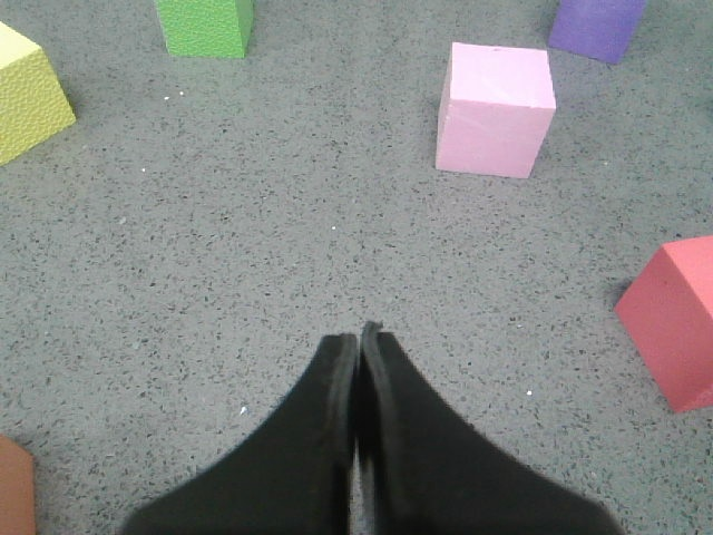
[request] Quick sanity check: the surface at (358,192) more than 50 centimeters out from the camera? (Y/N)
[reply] N.
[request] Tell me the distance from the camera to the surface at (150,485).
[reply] 24.5 centimeters.
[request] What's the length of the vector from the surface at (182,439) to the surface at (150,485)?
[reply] 2.2 centimeters.
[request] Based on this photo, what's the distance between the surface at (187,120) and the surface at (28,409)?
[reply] 21.6 centimeters.
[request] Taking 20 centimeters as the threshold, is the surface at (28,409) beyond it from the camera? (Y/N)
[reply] Y.
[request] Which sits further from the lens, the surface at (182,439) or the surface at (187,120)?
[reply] The surface at (187,120).
